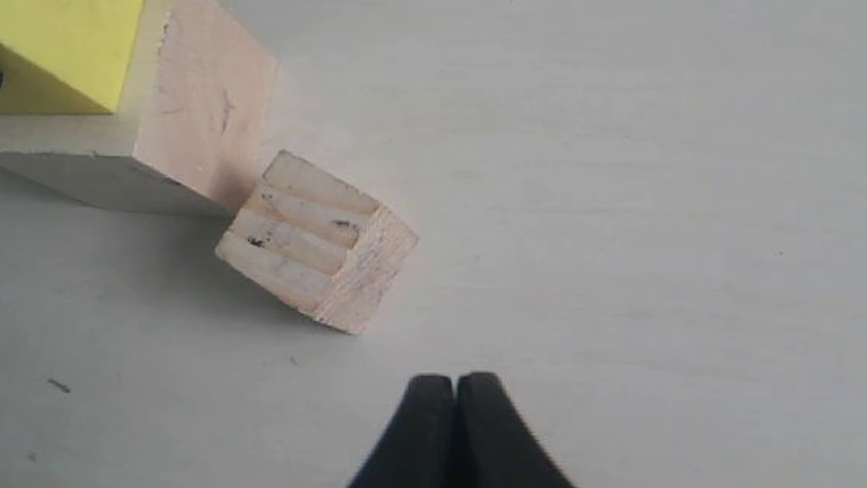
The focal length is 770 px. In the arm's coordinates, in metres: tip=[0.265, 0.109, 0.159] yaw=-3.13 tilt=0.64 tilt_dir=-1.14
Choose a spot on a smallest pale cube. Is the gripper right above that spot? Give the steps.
Smallest pale cube: pixel (325, 247)
Spot straight below the gripper: (576, 409)
Gap right in the picture ≈ -0.085 m
Gap up in the picture ≈ 0.057 m
Picture right, in the arm's axes = (cos(yaw), sin(yaw)) = (cos(-3.13), sin(-3.13)) = (-1.000, -0.012)
Picture up, in the arm's axes = (-sin(yaw), cos(yaw)) = (0.012, -1.000)
Move = gap right × picture right + gap up × picture up = -0.085 × (-1.000, -0.012) + 0.057 × (0.012, -1.000) = (0.086, -0.056) m
Goal = tip + move = (0.265, 0.109) + (0.086, -0.056) = (0.351, 0.053) m
Length of the move = √(0.086² + (-0.056)²) = 0.103 m
Lined up (within 0.02 m)? 0.103 ≥ 0.02, so no
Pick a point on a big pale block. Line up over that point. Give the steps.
Big pale block: pixel (175, 153)
Spot straight below the gripper: (576, 409)
Gap right in the picture ≈ -0.149 m
Gap up in the picture ≈ 0.095 m
Picture right, in the arm's axes = (cos(yaw), sin(yaw)) = (cos(-3.13), sin(-3.13)) = (-1.000, -0.012)
Picture up, in the arm's axes = (-sin(yaw), cos(yaw)) = (0.012, -1.000)
Move = gap right × picture right + gap up × picture up = -0.149 × (-1.000, -0.012) + 0.095 × (0.012, -1.000) = (0.150, -0.093) m
Goal = tip + move = (0.265, 0.109) + (0.150, -0.093) = (0.415, 0.016) m
Length of the move = √(0.150² + (-0.093)²) = 0.176 m
Lined up before the move (within 0.02 m)? 0.176 ≥ 0.02, so no
